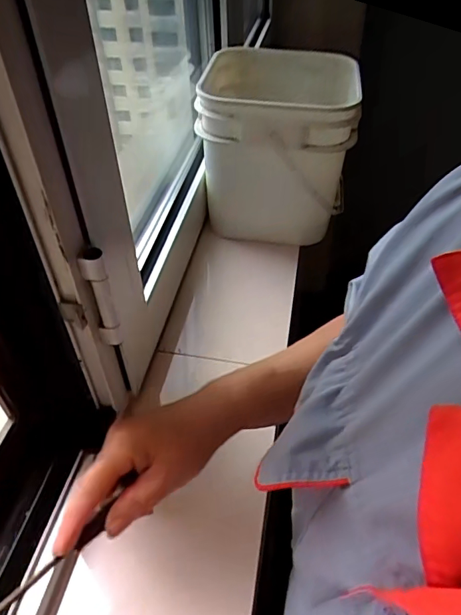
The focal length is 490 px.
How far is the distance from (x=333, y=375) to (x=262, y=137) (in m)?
0.36

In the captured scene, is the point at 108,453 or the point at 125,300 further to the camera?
the point at 125,300

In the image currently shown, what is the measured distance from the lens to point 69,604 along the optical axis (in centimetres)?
39.8

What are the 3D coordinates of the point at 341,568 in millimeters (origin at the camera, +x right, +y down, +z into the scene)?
(60, 142, 265)

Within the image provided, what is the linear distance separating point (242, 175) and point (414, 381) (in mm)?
430

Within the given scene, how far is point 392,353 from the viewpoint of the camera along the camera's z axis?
27.7cm

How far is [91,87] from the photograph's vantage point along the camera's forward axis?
528mm

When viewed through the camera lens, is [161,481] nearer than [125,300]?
Yes

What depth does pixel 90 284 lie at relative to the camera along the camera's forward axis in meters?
0.37

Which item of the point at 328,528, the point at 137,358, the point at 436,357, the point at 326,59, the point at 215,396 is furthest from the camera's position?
the point at 137,358

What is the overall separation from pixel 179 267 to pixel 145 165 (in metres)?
0.15

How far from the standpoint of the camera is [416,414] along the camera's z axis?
9.46 inches

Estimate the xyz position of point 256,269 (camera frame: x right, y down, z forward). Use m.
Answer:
(0.040, -0.057, 0.733)

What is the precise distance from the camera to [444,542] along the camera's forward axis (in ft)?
0.67

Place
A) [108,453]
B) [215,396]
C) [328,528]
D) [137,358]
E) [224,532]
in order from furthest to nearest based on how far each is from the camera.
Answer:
[137,358], [224,532], [215,396], [108,453], [328,528]

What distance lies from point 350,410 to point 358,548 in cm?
7.6

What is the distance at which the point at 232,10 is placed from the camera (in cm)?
71.5

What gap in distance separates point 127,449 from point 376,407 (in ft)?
0.54

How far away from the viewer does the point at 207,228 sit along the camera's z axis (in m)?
0.70

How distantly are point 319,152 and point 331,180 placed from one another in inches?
2.05

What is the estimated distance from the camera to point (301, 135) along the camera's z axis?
0.57 m

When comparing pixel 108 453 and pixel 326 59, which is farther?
pixel 326 59

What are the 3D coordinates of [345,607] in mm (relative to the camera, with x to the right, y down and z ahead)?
(62, 161, 261)
